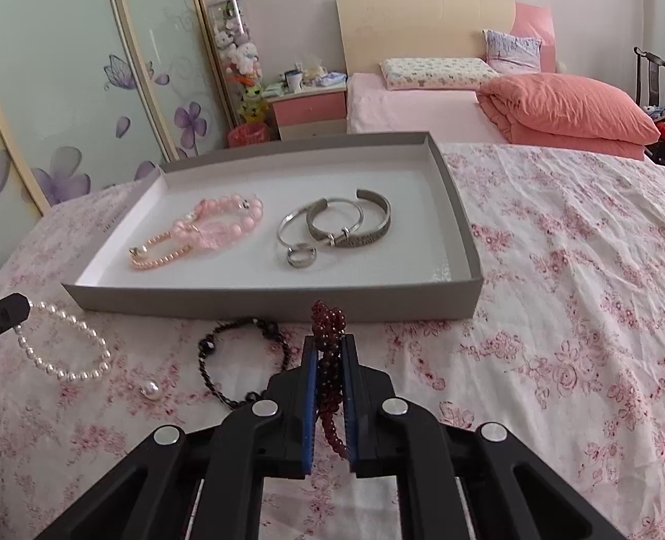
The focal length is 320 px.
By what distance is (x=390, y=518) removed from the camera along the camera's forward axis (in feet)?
0.353

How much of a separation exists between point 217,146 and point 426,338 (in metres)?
2.055

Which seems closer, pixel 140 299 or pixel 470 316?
pixel 470 316

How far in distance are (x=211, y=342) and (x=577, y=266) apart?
0.844ft

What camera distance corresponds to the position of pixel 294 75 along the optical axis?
1657mm

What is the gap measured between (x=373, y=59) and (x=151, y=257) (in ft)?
6.439

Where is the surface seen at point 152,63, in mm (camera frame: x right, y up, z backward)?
(-879, 1010, -1141)

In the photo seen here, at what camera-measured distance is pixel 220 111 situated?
1890 mm

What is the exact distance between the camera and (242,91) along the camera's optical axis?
69.88 inches

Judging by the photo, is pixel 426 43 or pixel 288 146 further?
pixel 426 43

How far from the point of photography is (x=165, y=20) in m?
1.152

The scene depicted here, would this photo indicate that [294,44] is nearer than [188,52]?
No

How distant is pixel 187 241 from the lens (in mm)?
254

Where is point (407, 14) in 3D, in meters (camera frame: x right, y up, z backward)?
(0.461, 1.546, -1.440)

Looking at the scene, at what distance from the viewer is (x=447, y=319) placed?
0.177 meters

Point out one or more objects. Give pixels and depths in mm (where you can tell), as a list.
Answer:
- black bead bracelet (241, 364)
- dark red bead bracelet (328, 343)
- single loose pearl (152, 387): 160 mm
- small silver ring (300, 256)

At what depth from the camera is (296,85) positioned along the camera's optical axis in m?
1.664

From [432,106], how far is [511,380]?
4.507 feet
